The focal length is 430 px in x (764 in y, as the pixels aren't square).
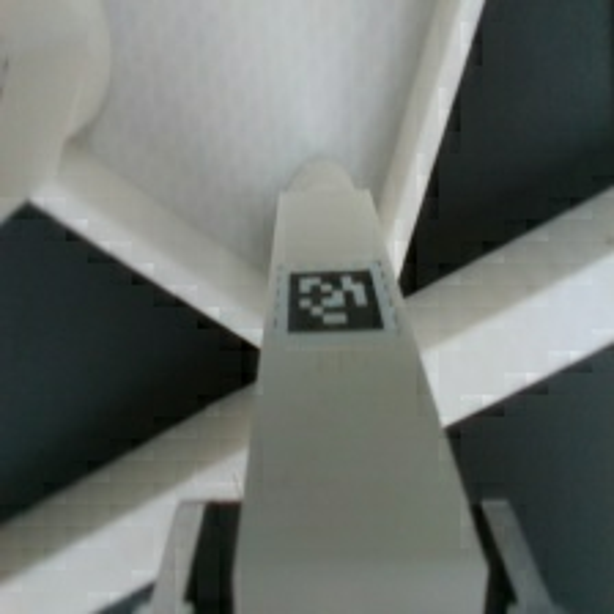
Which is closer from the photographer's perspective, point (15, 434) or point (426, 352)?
point (426, 352)

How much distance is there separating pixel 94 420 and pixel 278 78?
0.395 ft

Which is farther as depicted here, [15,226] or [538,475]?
[538,475]

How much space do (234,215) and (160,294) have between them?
0.127 feet

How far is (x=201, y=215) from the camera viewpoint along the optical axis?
0.576 ft

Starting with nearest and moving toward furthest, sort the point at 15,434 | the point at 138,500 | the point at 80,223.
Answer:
the point at 80,223 < the point at 138,500 < the point at 15,434

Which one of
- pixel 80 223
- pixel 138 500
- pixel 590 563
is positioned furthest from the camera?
pixel 590 563

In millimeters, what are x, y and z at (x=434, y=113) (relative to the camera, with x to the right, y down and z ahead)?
(42, -36, 147)

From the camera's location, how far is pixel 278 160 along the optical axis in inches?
6.74

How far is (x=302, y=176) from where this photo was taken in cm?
17.1

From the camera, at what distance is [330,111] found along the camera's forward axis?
0.167 metres

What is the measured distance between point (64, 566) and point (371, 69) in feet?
0.547

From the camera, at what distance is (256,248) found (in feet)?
0.588

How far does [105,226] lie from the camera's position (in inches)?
6.16

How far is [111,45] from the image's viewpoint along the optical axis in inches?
6.33

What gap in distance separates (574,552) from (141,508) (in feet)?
0.678

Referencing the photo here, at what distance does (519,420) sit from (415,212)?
88 millimetres

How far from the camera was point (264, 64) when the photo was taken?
0.164 metres

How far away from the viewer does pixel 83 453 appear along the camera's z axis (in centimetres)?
20.0

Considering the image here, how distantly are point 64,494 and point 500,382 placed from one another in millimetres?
191

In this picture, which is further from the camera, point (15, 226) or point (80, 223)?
point (15, 226)

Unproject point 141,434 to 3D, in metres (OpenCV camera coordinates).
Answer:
(-0.078, 0.034, 0.199)

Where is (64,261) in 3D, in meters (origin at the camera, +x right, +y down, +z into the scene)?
(-0.102, -0.009, 0.181)
